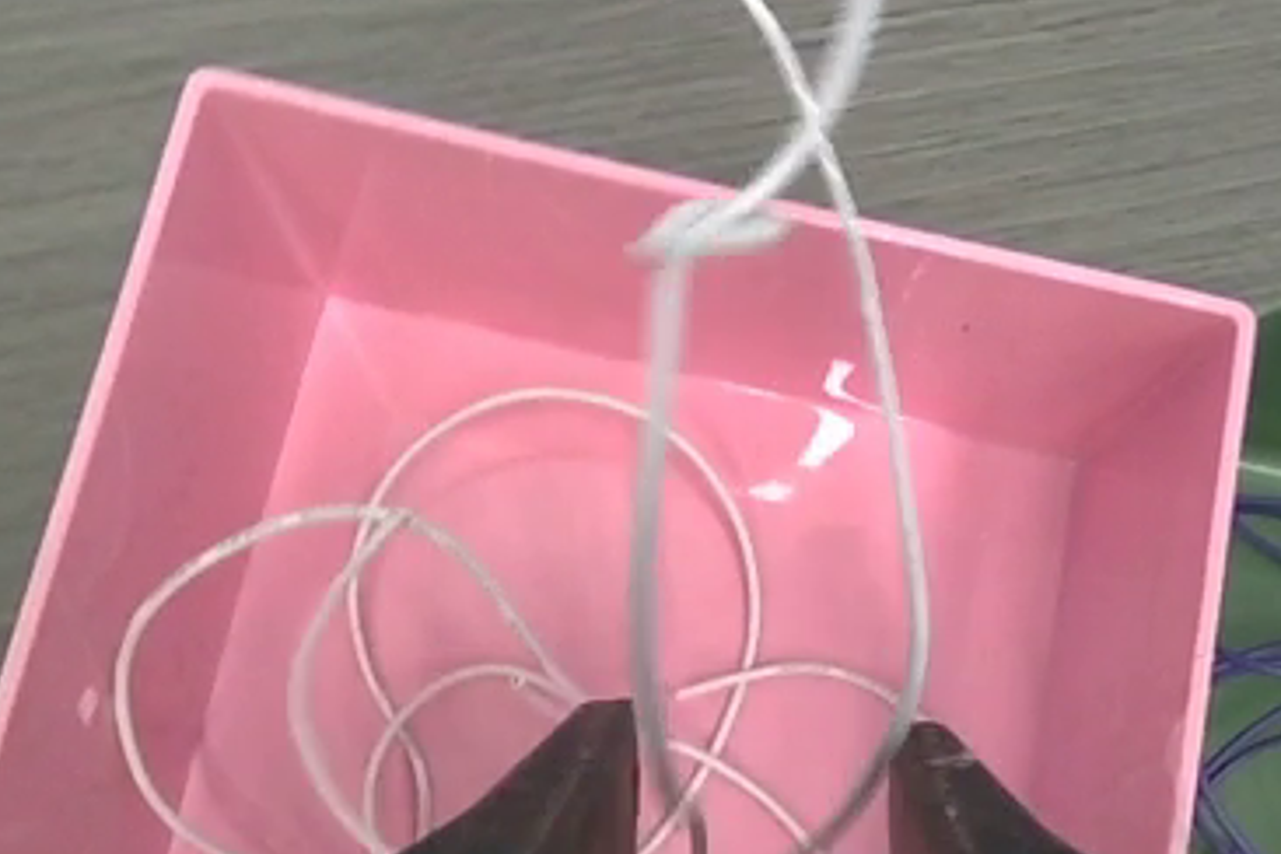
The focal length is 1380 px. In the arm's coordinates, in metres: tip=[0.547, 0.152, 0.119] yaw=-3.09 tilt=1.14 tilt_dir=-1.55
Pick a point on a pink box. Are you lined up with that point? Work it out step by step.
Pink box: at (351, 267)
Where the gripper would land if lowered vertically: (728, 831)
Error right in the picture: about -0.065 m
Error up in the picture: about 0.091 m
Picture right, in the arm's axes = (cos(yaw), sin(yaw)) = (cos(-3.09), sin(-3.09)) = (-0.999, -0.052)
Picture up, in the arm's axes = (-sin(yaw), cos(yaw)) = (0.052, -0.999)
Move = error right * picture right + error up * picture up = -0.065 * (-0.999, -0.052) + 0.091 * (0.052, -0.999) = (0.070, -0.088) m
Goal = tip + move = (0.547, 0.152) + (0.070, -0.088) = (0.617, 0.064) m
Length of the move = sqrt(0.070^2 + (-0.088)^2) = 0.112 m
Lined up (within 0.02 m)? 0.112 >= 0.02, so no
